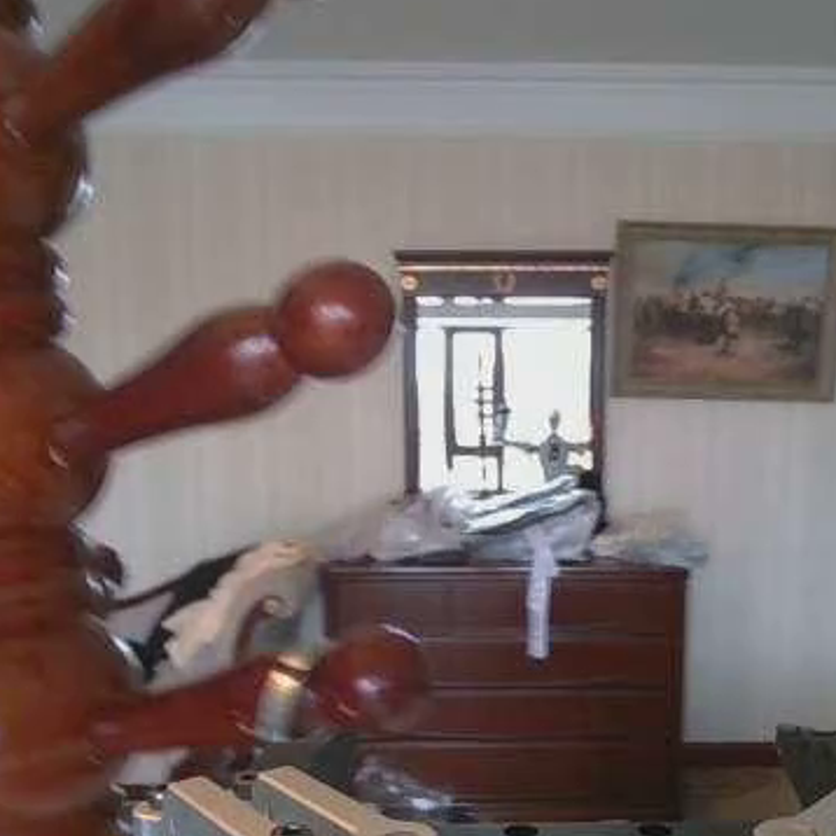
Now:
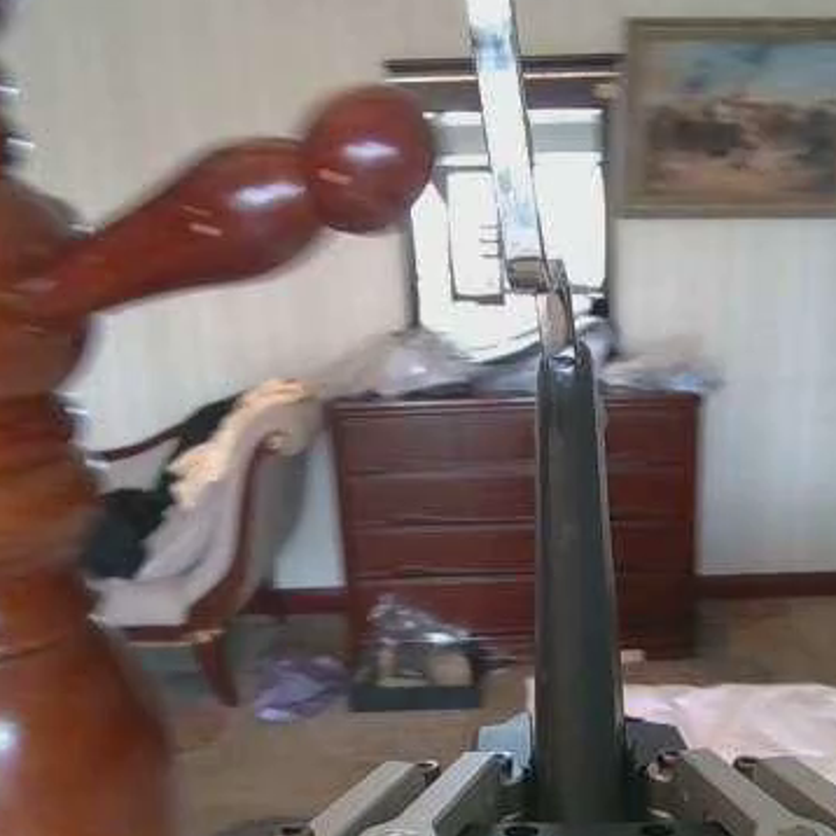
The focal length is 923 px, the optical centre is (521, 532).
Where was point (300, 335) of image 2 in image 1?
[300, 496]
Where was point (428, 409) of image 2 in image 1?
[422, 576]
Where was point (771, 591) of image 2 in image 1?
[758, 761]
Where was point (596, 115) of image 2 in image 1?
[589, 304]
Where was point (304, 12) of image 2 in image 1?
[323, 207]
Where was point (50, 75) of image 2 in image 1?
[83, 254]
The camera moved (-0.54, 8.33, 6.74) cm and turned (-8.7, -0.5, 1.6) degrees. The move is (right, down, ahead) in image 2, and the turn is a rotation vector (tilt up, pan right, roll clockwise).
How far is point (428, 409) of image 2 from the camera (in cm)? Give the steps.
In image 1: (422, 576)
Lens distortion: small
Corrected for the turn = (422, 576) rotated by (8.7, 0.5, -1.6) degrees = (429, 438)
Parallax in y = 438 − 409 = 29 px
Pixels from centre = 438 − 532 = -94 px
Depth = (focal length × move down − pixels from centre × move ahead) ÷ parallax = (923 × 8.33 − (-94) × 6.74) ÷ 29 = (7688.59 − (-633.56)) ÷ 29 = 8322.15 ÷ 29 = 287.0 cm
